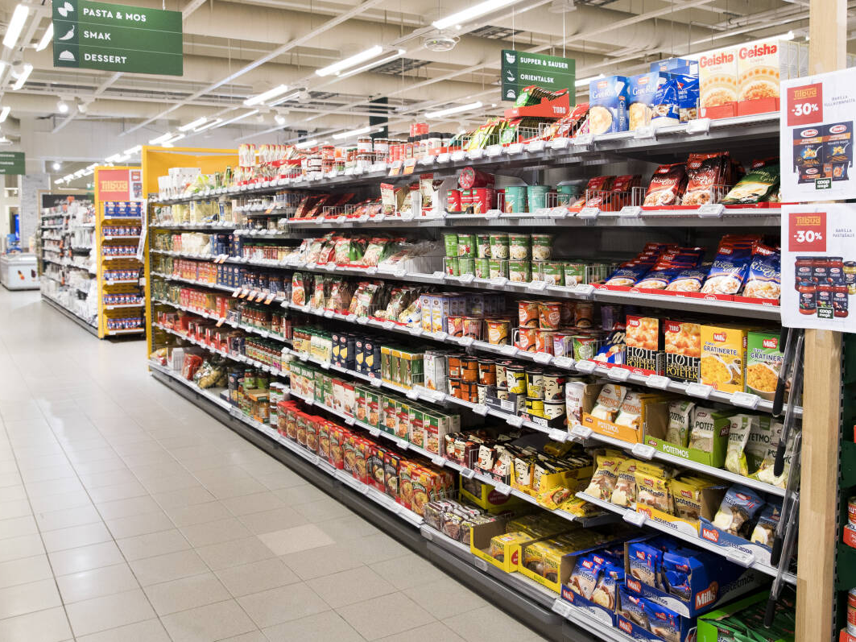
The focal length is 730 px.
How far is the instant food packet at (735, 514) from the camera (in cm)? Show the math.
Edges: (750, 488), (729, 533)
Real size ~ 18.0 cm
Size in the image = sqrt((750 - 729)**2 + (533 - 488)**2) = 50 px
Distance = focal length * real size / size in the image = 730 * 18.0 / 50 = 262.8 cm
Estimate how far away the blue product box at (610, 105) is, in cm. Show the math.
Edges: (608, 76), (608, 133)
Real size ~ 23.3 cm
Size in the image = 133 - 76 = 57 px
Distance = focal length * real size / size in the image = 730 * 23.3 / 57 = 298.4 cm
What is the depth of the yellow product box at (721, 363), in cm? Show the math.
Edges: (724, 325), (724, 391)
Real size ~ 24.0 cm
Size in the image = 391 - 325 = 66 px
Distance = focal length * real size / size in the image = 730 * 24.0 / 66 = 265.5 cm
